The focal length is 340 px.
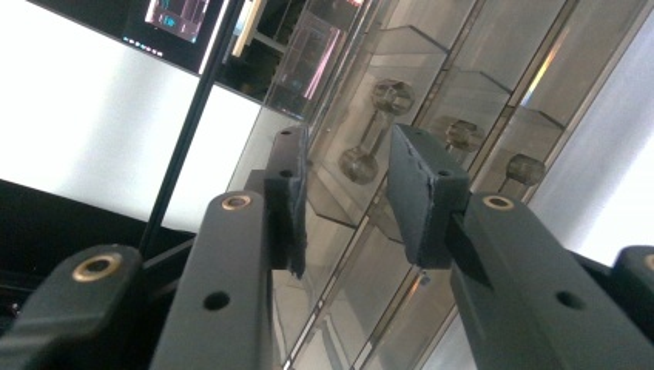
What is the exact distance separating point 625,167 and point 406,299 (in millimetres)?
97

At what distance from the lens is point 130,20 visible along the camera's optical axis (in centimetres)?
108.3

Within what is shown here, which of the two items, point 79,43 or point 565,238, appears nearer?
point 565,238

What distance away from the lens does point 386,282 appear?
0.14 m

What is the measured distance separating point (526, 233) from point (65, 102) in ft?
3.85

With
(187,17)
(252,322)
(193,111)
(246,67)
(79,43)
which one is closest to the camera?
(252,322)

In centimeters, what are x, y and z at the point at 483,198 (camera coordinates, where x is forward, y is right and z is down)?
(8.0, 3.7, 0.3)

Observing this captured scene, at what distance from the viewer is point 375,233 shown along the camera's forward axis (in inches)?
5.20

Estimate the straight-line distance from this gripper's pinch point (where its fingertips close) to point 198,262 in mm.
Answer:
57

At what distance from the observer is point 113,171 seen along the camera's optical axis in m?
0.99

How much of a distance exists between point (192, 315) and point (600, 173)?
147 millimetres

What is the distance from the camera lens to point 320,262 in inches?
5.02

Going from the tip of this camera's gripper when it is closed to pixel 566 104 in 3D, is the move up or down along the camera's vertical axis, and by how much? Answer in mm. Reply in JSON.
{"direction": "up", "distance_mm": 28}

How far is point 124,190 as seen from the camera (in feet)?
3.29

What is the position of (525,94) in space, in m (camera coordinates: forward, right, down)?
(0.127, 0.076, -0.035)

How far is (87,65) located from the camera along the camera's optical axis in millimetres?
934

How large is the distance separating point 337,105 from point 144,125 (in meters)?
1.07

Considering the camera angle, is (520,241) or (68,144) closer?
(520,241)

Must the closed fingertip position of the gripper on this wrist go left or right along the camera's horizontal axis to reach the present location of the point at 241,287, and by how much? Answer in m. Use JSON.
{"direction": "left", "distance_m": 0.019}

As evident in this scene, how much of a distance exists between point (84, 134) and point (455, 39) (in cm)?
111.9

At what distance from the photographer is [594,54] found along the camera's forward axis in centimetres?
12.9

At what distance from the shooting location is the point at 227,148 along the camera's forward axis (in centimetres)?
124.1

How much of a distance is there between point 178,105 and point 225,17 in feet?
1.14

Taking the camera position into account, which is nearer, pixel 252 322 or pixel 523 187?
pixel 252 322

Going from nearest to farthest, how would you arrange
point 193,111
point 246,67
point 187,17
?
point 193,111 < point 187,17 < point 246,67

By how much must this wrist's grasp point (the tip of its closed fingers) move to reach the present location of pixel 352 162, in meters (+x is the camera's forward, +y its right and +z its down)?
(0.006, 0.004, -0.003)

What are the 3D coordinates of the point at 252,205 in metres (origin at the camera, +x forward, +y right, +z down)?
(0.078, -0.017, 0.005)
